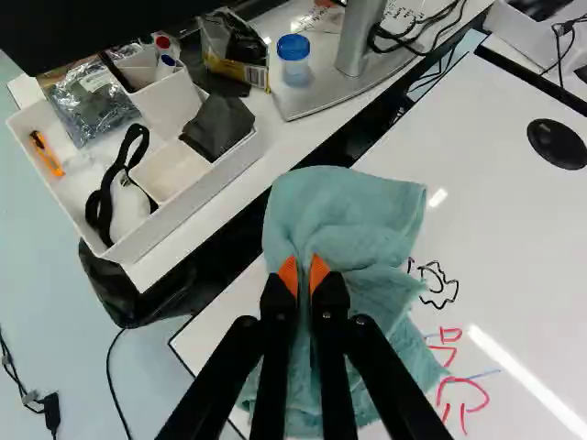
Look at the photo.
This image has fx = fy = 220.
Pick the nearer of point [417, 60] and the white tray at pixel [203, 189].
The white tray at pixel [203, 189].

